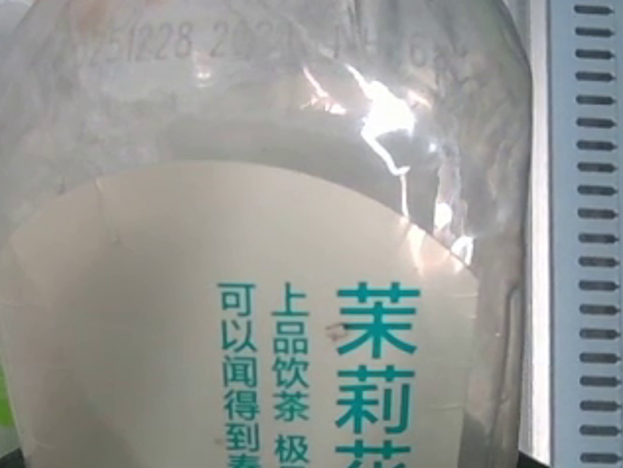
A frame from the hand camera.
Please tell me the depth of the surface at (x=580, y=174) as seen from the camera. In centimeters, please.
About 37.1 cm from the camera.

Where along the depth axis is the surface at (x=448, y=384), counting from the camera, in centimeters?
Close to 7.1 cm.

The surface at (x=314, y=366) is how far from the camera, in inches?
Roughly 2.7 in.

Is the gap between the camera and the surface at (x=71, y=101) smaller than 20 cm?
Yes.

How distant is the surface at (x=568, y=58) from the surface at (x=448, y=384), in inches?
Roughly 13.5 in.

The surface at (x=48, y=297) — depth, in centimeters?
I'd say 7.2 cm.

